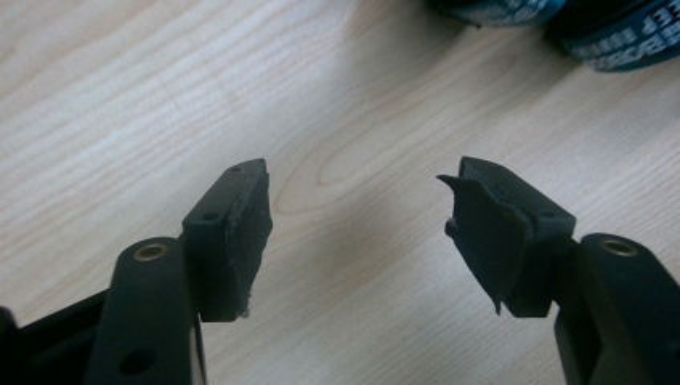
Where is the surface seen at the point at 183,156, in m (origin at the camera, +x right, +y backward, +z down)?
(-0.069, -0.152, -0.016)

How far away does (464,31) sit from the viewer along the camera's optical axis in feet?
0.516

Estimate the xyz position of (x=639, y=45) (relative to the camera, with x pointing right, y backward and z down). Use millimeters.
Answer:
(96, -112, -47)

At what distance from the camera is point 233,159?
0.152 meters

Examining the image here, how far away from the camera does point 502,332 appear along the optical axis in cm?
14.5

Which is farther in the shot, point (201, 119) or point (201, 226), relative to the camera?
point (201, 119)

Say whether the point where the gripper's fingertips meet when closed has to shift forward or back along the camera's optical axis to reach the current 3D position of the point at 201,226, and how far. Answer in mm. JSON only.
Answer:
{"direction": "back", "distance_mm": 33}

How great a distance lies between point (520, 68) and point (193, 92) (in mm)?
147

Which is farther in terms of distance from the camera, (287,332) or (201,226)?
(287,332)

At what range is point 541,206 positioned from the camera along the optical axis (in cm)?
7.8

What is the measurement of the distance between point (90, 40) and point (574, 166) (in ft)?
0.735

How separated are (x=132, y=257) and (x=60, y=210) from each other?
111 mm

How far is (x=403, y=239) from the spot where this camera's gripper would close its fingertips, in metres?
0.053

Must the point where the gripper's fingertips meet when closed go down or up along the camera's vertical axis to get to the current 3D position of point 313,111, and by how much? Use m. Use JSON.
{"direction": "up", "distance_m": 0.031}

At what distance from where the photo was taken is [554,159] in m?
0.152

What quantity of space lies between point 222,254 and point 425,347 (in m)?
0.105

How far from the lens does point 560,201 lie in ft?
0.494

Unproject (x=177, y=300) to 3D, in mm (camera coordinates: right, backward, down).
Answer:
(-28, -61, 19)

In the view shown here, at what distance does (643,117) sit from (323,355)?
17.5 centimetres

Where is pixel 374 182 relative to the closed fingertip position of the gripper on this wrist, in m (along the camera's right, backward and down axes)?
(0.010, -0.043, 0.000)

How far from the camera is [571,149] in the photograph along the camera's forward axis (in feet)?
0.501

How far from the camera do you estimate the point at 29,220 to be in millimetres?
149

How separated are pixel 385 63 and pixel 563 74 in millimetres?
80

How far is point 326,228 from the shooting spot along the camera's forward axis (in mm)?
149

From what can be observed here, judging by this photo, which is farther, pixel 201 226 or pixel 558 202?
pixel 558 202
